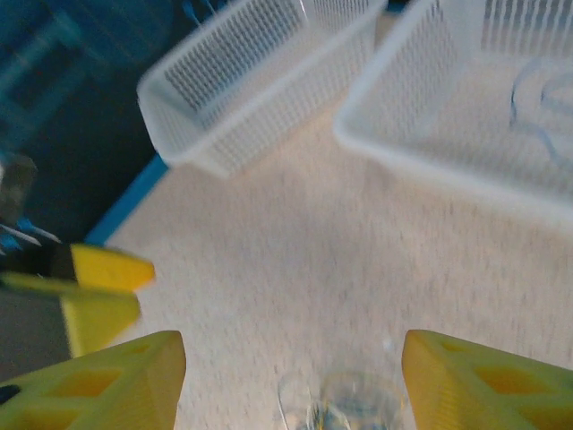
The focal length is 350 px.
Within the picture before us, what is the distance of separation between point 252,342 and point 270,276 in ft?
0.254

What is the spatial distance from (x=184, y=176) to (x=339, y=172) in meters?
0.272

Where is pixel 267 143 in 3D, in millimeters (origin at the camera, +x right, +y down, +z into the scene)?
(-29, -107, 503)

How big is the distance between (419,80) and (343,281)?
0.791 feet

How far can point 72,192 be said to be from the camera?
1.942ft

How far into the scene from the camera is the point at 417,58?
1.258 feet

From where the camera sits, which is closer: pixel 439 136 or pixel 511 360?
pixel 511 360

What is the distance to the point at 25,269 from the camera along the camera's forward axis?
0.740 feet

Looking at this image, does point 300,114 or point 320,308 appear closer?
point 320,308

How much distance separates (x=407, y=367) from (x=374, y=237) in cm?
30.0

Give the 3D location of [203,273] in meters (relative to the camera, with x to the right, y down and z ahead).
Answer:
(-0.111, 0.073, 0.464)

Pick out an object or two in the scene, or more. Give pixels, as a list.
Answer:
- cables (345,404)

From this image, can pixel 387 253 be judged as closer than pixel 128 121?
Yes

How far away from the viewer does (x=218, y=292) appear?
43.9 centimetres

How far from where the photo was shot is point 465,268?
329mm

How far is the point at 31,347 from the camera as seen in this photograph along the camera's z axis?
5.92 inches

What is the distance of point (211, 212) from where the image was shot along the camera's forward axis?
1.682 ft

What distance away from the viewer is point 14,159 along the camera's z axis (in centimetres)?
19.6
